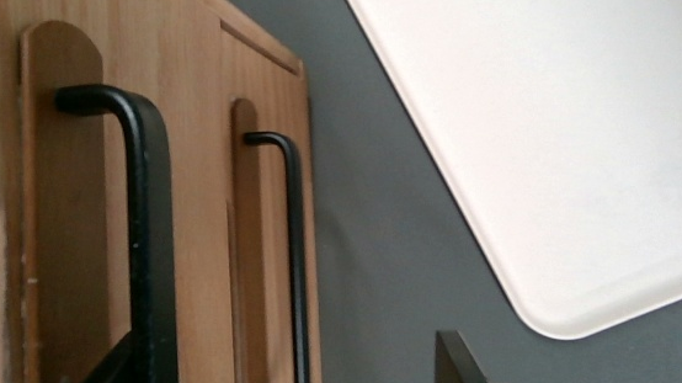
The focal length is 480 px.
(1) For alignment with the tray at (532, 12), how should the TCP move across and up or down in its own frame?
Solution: You'd move 17.1 cm right and 15.1 cm up.
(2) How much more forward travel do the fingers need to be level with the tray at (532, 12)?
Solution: That'd be 22.9 cm.
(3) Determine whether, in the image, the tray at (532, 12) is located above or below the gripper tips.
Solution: The tray at (532, 12) appears above the gripper tips in the image.
